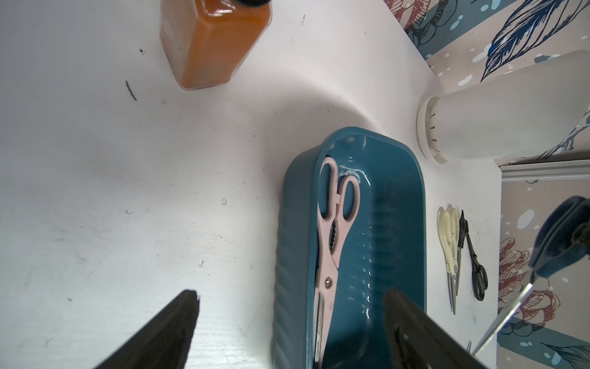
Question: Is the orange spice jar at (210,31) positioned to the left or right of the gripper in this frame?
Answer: To bring the tool in line with the orange spice jar at (210,31), nudge it left.

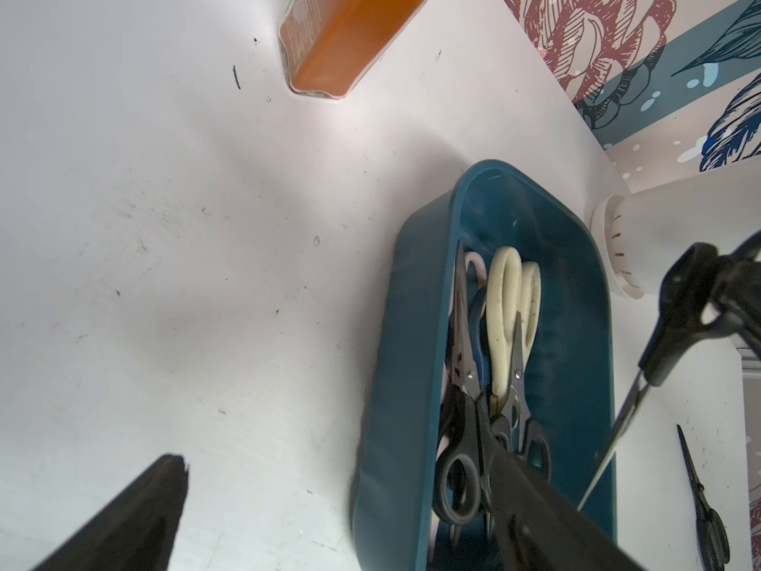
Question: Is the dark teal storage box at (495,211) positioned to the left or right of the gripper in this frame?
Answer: To bring the tool in line with the dark teal storage box at (495,211), nudge it right.

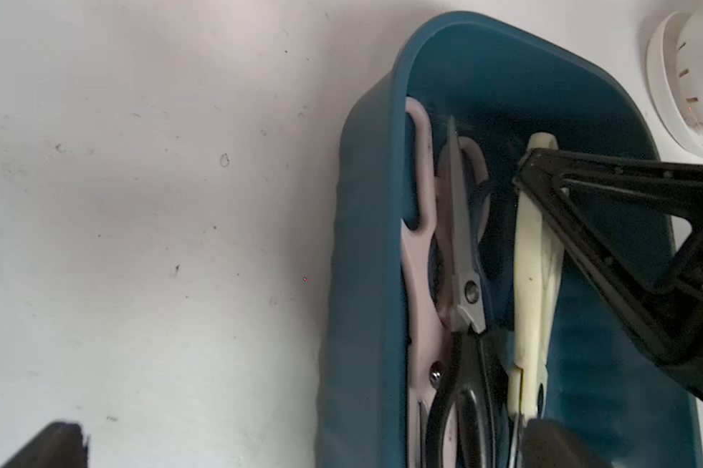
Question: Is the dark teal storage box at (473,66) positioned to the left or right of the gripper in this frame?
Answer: To bring the tool in line with the dark teal storage box at (473,66), nudge it right.

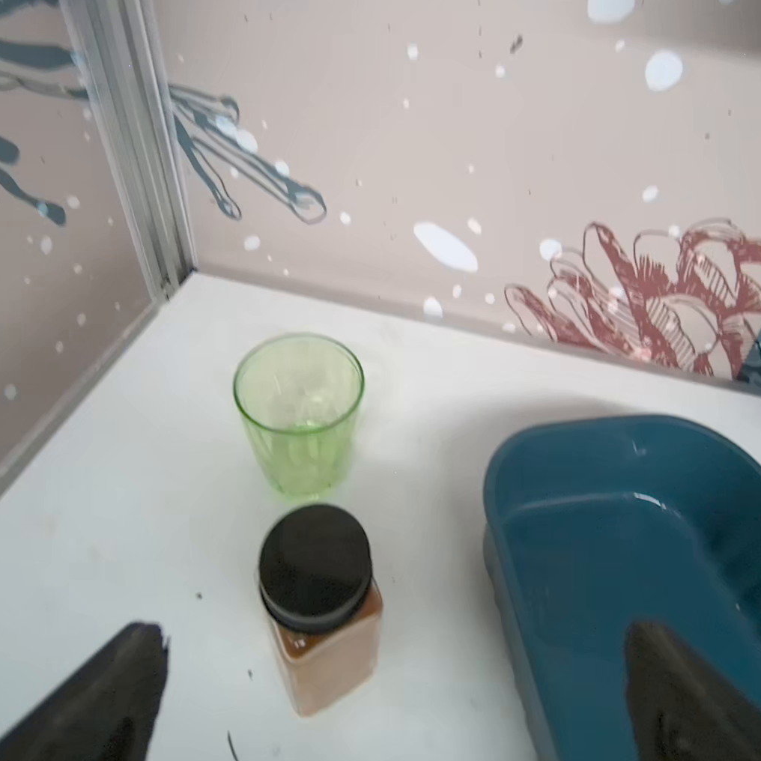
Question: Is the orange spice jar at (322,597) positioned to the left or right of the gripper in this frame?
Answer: To bring the tool in line with the orange spice jar at (322,597), nudge it left.

